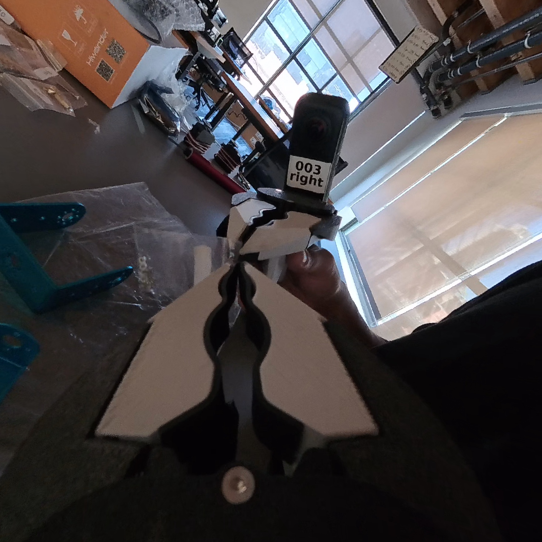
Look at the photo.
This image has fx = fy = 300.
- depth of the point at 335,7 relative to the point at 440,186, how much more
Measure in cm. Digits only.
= 124.5
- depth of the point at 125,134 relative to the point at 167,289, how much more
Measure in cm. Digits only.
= 11.5
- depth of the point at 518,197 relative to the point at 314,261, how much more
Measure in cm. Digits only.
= 249.2
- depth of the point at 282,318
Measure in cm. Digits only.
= 9.7
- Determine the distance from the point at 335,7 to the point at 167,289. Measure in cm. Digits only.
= 642.9
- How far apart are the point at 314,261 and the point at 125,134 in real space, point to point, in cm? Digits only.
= 28.2
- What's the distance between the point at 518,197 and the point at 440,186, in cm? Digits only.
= 116.5
